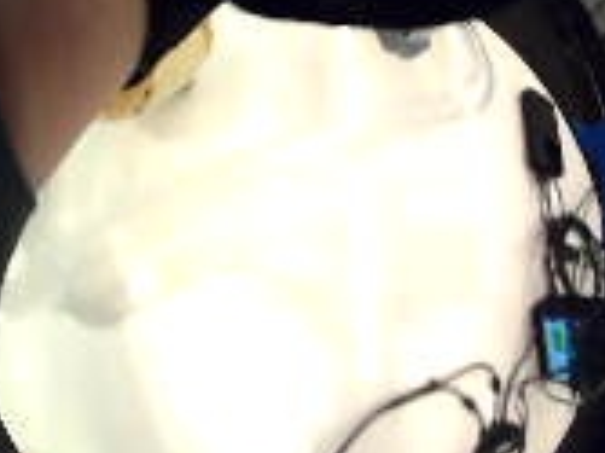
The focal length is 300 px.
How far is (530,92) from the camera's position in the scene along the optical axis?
1.107 feet

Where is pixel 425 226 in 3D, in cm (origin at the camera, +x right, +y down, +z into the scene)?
(13.2, -0.1, 30.2)

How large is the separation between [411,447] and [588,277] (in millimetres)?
408

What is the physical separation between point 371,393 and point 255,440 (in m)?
0.130

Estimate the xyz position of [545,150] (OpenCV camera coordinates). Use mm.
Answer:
(347, -116, 324)

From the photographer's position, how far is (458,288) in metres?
0.302

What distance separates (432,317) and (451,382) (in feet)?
0.303

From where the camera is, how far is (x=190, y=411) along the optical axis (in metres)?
0.239

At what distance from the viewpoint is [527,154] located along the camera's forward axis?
1.118ft

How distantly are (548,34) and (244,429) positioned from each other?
2551mm

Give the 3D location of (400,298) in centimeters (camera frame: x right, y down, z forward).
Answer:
(10.0, 7.5, 28.9)

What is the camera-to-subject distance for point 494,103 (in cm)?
34.2

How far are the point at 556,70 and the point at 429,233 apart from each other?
6.480ft

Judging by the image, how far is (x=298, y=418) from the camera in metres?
0.255

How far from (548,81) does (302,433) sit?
1998 millimetres

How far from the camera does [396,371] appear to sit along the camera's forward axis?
0.279 metres

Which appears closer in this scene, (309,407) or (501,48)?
(309,407)

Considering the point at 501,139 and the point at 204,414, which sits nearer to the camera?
the point at 204,414

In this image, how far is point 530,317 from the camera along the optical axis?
31.5 cm

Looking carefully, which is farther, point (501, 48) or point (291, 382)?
point (501, 48)

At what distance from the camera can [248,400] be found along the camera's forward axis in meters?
0.250
